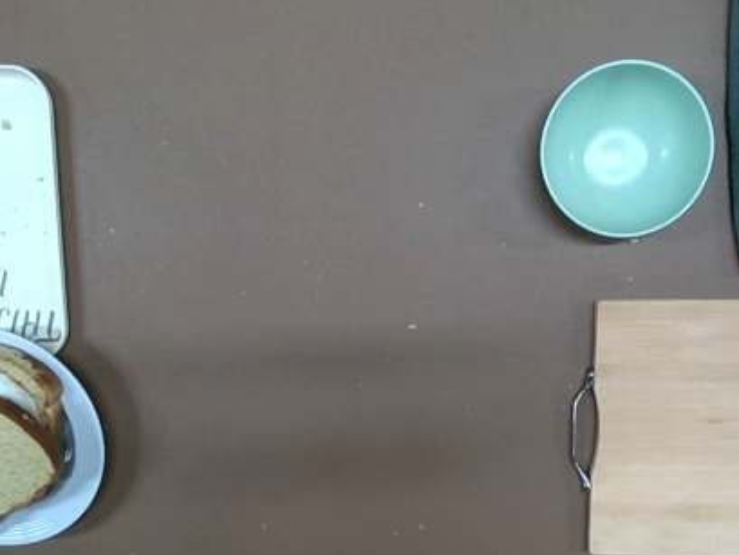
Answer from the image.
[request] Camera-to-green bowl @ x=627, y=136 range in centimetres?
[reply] 58.2
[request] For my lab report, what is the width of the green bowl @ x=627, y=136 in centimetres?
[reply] 13.4
